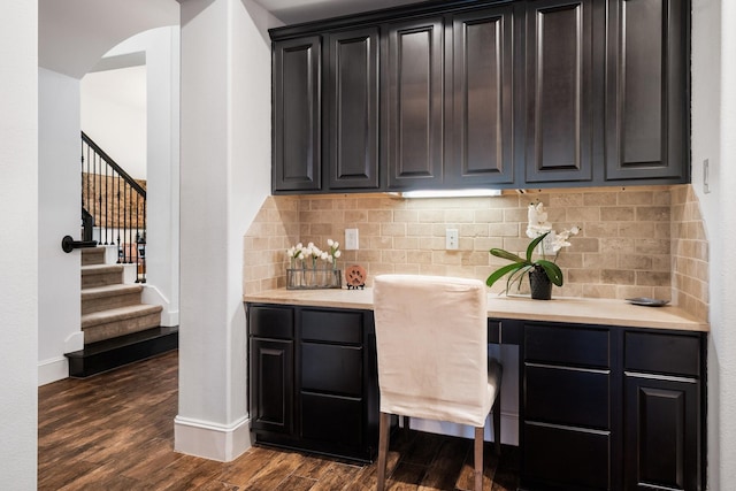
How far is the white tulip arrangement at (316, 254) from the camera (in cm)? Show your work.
Endpoints: (286, 253), (341, 253)
True span ≈ 35.1 cm
Span in pixels = 341 - 286 = 55 px
Focal length ≈ 470 px
Depth = focal length × true span / span in pixels = 470 × 35.1 / 55 = 299.9 cm
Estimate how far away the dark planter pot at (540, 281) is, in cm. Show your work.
Endpoints: (539, 266), (542, 300)
True span ≈ 18.4 cm
Span in pixels = √((542 - 539)² + (300 - 266)²) = 34 px
Depth = focal length × true span / span in pixels = 470 × 18.4 / 34 = 254.4 cm
